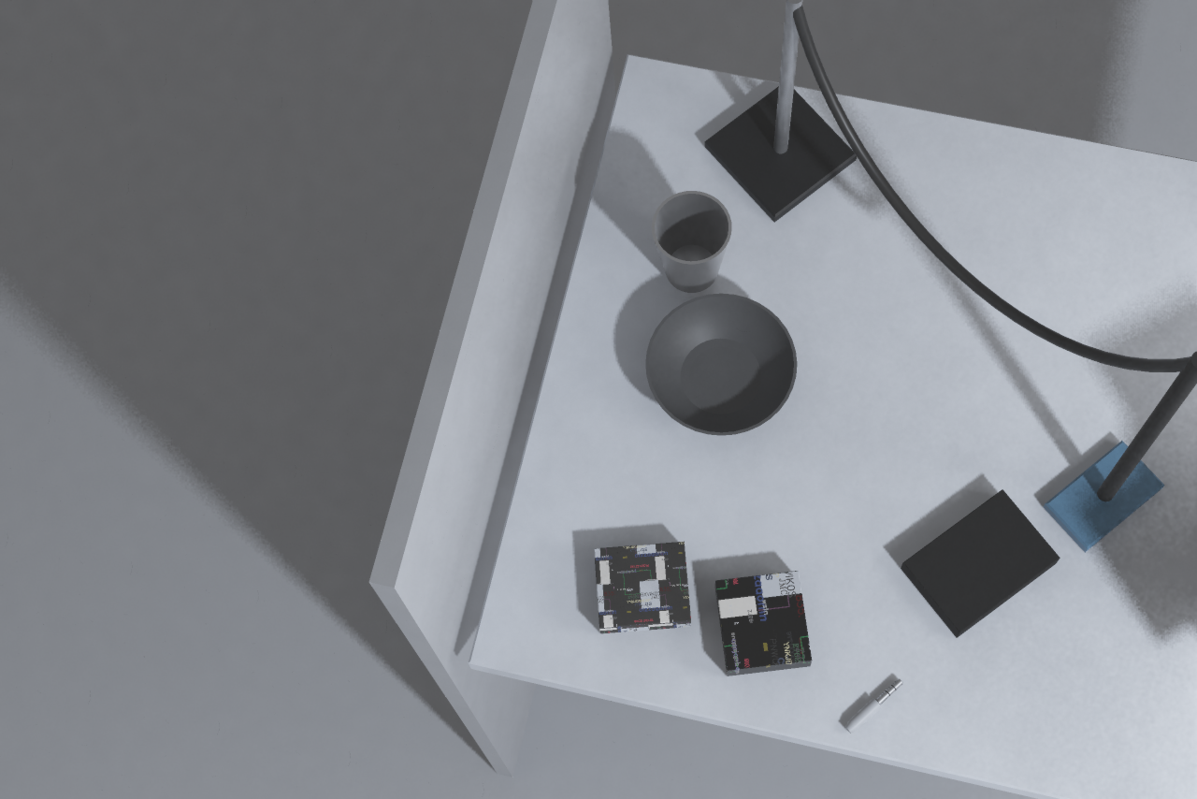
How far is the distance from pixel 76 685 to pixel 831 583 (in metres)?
1.153

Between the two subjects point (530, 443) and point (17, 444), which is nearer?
point (530, 443)

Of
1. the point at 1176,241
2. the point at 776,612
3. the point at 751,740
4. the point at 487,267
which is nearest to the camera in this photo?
the point at 487,267

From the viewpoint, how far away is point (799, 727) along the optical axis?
5.651 ft

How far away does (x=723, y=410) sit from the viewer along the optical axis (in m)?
1.819

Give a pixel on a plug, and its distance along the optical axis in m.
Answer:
[871,708], 1.713 m

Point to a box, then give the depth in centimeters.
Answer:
(979, 563), 174.0 centimeters

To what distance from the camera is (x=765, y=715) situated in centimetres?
172.7

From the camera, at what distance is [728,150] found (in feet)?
6.218

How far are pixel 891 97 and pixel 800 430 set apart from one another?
3.331 feet

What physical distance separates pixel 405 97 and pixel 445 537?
1.243m

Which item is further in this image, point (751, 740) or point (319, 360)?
point (319, 360)

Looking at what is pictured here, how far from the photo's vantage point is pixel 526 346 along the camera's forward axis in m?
1.828

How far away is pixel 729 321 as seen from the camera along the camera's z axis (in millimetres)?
1836

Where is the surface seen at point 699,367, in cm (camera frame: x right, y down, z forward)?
(9.6, -3.1, 183.4)

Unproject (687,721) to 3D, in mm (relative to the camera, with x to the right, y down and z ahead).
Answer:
(112, 405, 2424)

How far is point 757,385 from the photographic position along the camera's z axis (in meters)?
1.825

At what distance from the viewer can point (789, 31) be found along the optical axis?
5.474ft

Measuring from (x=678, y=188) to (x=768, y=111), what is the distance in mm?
118
